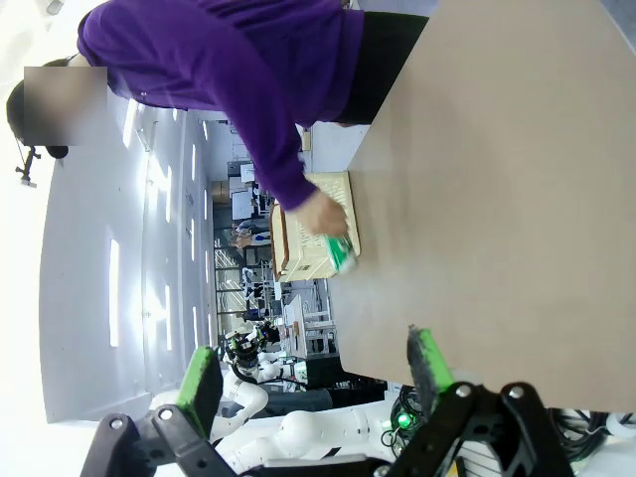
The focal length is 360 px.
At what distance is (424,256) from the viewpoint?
62.0 cm

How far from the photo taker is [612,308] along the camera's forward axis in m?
0.246

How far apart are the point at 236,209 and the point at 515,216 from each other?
5.139 m

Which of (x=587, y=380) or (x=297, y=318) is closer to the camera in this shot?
(x=587, y=380)

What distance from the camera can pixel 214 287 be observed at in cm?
521.4

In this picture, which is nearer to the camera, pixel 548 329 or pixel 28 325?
pixel 548 329

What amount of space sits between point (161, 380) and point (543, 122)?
16.251 feet

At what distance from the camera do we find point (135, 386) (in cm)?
335.7

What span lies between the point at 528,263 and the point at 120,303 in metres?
3.797

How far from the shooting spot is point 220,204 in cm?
535.0

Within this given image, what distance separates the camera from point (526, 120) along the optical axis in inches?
13.51

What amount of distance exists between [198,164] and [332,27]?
200.31 inches

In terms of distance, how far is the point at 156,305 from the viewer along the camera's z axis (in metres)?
4.462

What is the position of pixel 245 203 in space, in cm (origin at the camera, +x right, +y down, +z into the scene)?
(-105.7, -65.4, 533.2)

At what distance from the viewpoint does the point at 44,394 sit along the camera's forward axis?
1654 mm

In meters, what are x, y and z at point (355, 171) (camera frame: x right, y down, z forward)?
(0.109, -0.205, 0.961)

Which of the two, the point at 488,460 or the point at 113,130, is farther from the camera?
the point at 113,130

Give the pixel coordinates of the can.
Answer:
[340, 255]
